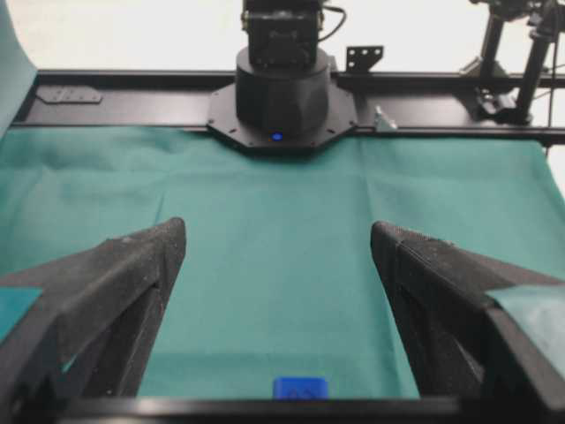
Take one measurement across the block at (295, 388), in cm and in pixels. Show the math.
Physical span ≈ 3.9 cm
Endpoints: (273, 388), (327, 388)
Span in pixels = 327 − 273 = 54 px
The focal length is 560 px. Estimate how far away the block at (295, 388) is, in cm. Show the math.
Depth = focal length × physical span / span in pixels = 560 × 3.9 / 54 = 40.4 cm
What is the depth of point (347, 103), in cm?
78.0
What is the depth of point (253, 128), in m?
0.73
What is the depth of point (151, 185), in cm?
66.8
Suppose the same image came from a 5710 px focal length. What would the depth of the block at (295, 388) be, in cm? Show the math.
Depth = focal length × physical span / span in pixels = 5710 × 3.9 / 54 = 412.4 cm
